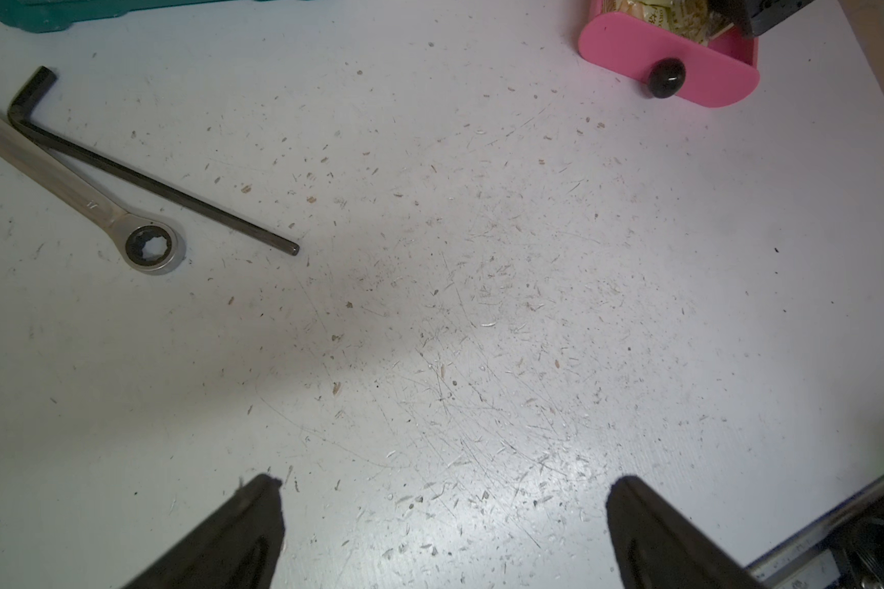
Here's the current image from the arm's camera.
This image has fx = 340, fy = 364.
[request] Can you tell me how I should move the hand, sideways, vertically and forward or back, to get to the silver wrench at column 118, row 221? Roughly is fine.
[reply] Left: 8 inches, then up: 1 inch, then forward: 6 inches.
